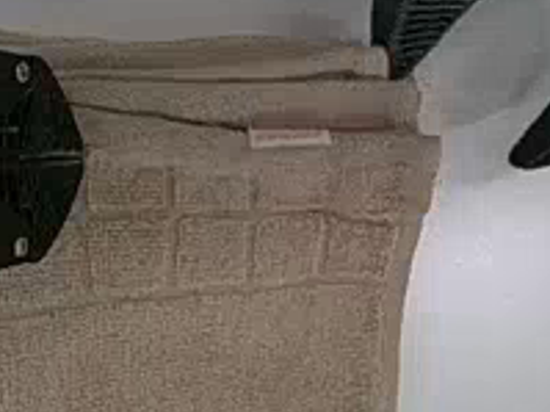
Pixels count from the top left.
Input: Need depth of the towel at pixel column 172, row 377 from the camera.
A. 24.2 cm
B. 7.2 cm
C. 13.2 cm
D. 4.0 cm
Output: A. 24.2 cm
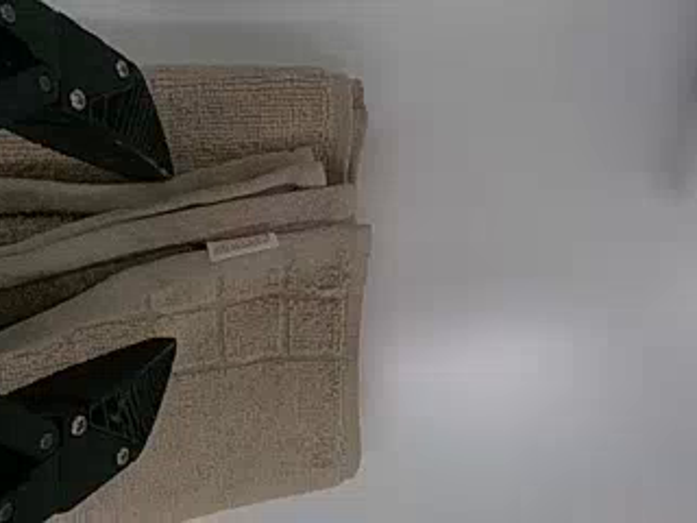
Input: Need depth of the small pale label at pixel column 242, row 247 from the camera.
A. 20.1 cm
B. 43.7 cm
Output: A. 20.1 cm
